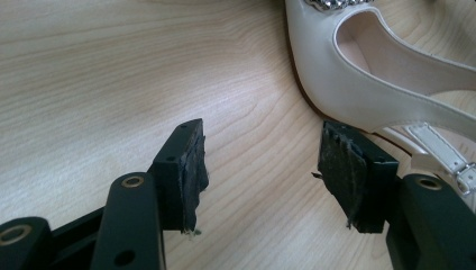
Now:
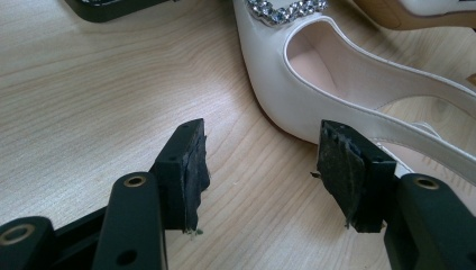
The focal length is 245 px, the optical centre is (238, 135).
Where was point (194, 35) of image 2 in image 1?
[244, 15]
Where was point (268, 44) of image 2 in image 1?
[318, 28]
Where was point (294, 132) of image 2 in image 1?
[334, 114]
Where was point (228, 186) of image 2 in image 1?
[269, 157]
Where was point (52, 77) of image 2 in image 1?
[120, 37]
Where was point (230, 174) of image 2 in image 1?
[272, 147]
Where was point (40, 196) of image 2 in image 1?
[109, 142]
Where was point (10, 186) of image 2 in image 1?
[85, 130]
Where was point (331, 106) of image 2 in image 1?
[377, 89]
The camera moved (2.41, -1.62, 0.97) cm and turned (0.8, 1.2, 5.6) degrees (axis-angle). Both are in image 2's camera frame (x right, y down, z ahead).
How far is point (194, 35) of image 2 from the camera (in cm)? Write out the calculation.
Match in image 1: (244, 15)
Lens distortion: small
Without the rotation = (244, 15) rotated by (-0.8, -1.2, -5.6) degrees = (227, 19)
Disparity in x = 227 - 194 = 33 px
Pixels from centre = 227 - 238 = -11 px
Depth = (focal length * move right - pixels from centre * move ahead) / disparity = (245 * 2.41 - (-11) * 0.97) / 33 = (590.45 - (-10.67)) / 33 = 601.12 / 33 = 18.2 cm
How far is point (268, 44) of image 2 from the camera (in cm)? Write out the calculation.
Match in image 1: (318, 28)
Lens distortion: small
Without the rotation = (318, 28) rotated by (-0.8, -1.2, -5.6) degrees = (301, 26)
Disparity in x = 301 - 268 = 33 px
Pixels from centre = 301 - 238 = 63 px
Depth = (focal length * move right - pixels from centre * move ahead) / disparity = (245 * 2.41 - 63 * 0.97) / 33 = (590.45 - 61.11) / 33 = 529.34 / 33 = 16.0 cm
